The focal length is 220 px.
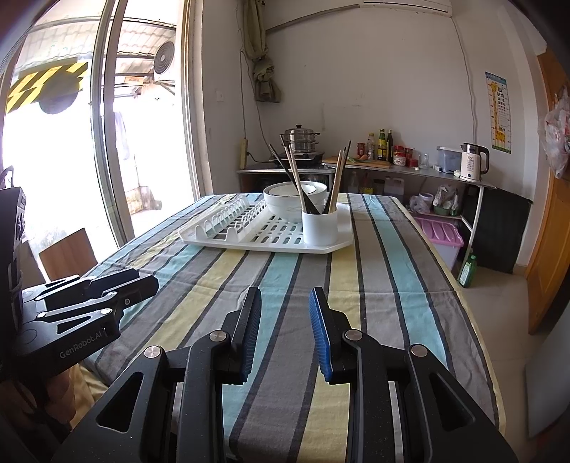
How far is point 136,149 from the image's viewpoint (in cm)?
239.7

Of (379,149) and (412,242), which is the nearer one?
(412,242)

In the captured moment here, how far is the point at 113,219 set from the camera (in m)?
0.896

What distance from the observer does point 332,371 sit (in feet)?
0.216

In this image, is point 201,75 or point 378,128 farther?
point 378,128

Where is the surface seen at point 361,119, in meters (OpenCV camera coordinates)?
(0.613, -0.938, 1.466)

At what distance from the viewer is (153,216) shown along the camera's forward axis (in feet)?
9.621

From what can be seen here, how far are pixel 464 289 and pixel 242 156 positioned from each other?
188.7 cm

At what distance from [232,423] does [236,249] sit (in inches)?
12.33

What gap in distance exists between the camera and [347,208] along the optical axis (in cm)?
55.2

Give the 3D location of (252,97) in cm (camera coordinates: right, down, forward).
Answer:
(-25.5, -117.8, 153.4)

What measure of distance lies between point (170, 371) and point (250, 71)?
78.42 inches

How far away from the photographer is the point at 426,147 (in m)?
1.311

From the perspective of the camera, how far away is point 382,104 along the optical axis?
133.8cm

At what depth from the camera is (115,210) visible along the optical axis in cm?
89.2

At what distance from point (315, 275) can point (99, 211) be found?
3.798ft

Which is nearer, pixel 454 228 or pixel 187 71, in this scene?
pixel 187 71

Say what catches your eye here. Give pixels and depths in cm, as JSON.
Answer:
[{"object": "chopstick cup", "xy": [319, 227], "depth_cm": 37.9}, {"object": "purple bin", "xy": [442, 233], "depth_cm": 120.0}]
